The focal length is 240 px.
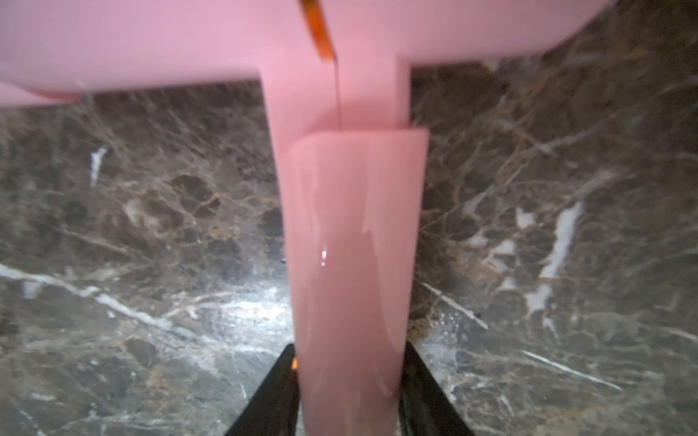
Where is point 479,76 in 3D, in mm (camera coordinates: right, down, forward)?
(39, -39, 73)

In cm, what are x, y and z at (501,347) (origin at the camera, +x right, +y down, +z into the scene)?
(6.0, 4.8, 9.6)

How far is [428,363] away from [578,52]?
0.110 m

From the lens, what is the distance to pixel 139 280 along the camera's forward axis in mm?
109

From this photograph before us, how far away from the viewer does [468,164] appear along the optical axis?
0.262 ft

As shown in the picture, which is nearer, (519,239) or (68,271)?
(519,239)

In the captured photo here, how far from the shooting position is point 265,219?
0.093 metres

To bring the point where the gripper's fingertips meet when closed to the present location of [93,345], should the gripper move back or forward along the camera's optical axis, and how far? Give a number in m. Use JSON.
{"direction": "forward", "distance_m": 0.028}

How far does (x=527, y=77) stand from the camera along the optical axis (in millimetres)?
72

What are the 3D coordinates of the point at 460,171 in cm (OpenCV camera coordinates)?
(3.7, -1.4, 8.1)

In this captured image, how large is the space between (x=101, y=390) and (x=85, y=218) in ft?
0.307

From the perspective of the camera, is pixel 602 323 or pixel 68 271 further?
pixel 68 271

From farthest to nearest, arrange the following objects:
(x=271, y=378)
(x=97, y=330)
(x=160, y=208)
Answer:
(x=97, y=330) → (x=160, y=208) → (x=271, y=378)

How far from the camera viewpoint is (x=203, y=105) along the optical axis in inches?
3.35

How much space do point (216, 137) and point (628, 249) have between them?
14.5cm

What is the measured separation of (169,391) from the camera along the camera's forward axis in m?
0.125

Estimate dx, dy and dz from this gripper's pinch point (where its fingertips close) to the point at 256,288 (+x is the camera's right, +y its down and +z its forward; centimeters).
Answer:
(-3.9, -2.3, 0.7)

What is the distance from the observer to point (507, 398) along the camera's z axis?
0.333ft

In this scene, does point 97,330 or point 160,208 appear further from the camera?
point 97,330

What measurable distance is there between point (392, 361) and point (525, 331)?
6.2 cm

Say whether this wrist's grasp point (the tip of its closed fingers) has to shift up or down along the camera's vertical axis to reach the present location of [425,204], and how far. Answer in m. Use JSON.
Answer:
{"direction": "up", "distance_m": 0.055}

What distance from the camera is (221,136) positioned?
0.087 metres

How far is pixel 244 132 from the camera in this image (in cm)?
8.6

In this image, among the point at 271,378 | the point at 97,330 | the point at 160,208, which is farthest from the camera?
the point at 97,330

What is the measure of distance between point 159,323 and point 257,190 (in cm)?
8.1

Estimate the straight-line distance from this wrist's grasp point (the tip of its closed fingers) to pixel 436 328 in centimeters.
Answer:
3.6

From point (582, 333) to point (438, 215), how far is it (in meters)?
0.069
